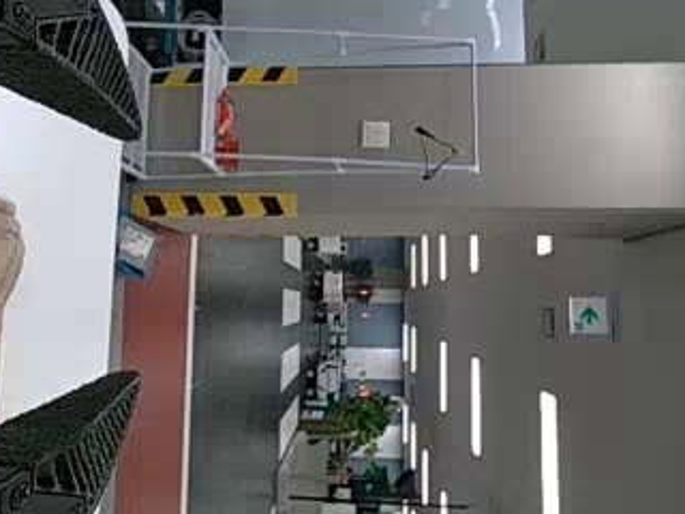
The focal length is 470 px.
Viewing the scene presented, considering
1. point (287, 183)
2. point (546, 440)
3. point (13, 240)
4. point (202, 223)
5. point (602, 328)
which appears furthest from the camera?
point (546, 440)

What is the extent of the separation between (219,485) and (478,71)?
360.1 centimetres

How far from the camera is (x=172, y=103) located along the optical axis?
2188 mm

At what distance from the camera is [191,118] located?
2.18 m

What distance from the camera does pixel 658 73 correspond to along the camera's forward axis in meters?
2.11

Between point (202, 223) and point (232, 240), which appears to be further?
point (232, 240)

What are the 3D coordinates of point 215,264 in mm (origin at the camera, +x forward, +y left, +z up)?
(3645, 1013, -60)

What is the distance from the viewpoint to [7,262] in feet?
1.11

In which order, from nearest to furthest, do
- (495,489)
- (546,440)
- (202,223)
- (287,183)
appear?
(287,183) → (202,223) → (546,440) → (495,489)

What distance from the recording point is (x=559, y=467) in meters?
3.69

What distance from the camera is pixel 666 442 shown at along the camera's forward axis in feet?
8.05

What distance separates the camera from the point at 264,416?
549.9 centimetres

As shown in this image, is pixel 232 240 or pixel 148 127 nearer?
pixel 148 127

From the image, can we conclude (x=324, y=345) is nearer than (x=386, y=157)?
No

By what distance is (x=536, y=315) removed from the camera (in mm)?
4276

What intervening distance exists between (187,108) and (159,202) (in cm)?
47.2

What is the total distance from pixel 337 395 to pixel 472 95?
334.95 inches

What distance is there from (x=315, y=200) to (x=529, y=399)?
3.32 m

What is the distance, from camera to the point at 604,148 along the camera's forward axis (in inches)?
82.01

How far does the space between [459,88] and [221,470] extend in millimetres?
3478

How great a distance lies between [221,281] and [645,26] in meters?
3.31

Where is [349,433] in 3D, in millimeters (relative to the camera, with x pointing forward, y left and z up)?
(8597, -132, -3273)

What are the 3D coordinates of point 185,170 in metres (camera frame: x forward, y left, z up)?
(2.143, 0.739, 0.407)
